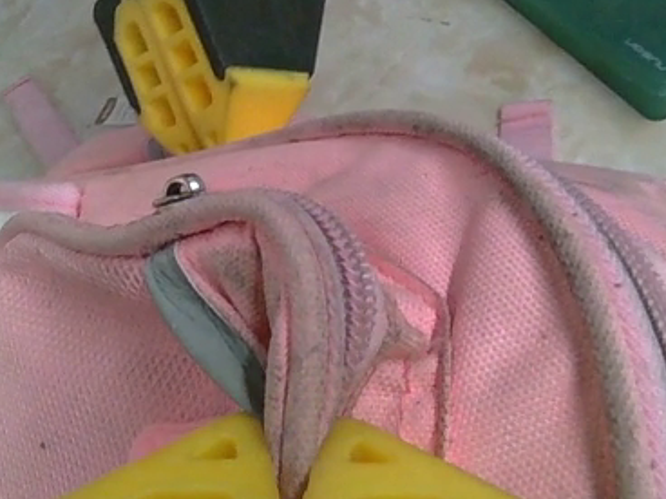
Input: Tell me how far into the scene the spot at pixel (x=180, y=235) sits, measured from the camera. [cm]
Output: 10.0 cm.
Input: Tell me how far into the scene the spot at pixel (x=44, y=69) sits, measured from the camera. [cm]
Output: 51.6 cm.
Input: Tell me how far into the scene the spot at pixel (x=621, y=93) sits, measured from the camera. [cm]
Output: 36.4 cm.
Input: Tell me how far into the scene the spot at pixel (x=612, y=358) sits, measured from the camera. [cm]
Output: 8.6 cm.
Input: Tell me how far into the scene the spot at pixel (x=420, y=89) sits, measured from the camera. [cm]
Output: 40.7 cm.
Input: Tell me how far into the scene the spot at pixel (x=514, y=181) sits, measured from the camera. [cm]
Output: 10.2 cm.
